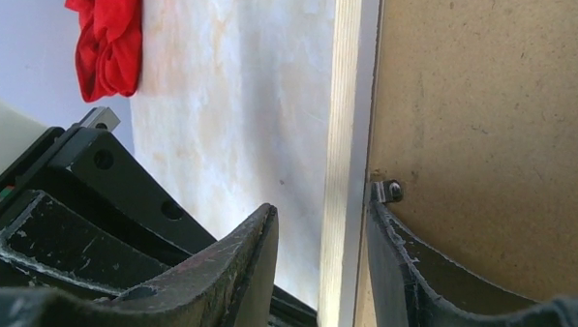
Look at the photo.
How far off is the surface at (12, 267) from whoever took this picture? 15.1 centimetres
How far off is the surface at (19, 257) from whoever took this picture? 14.2 centimetres
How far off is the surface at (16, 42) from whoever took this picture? 60.7 centimetres
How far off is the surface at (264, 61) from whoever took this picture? 23.6 centimetres
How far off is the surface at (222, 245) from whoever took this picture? 10.5 centimetres
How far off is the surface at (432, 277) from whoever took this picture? 8.1 centimetres
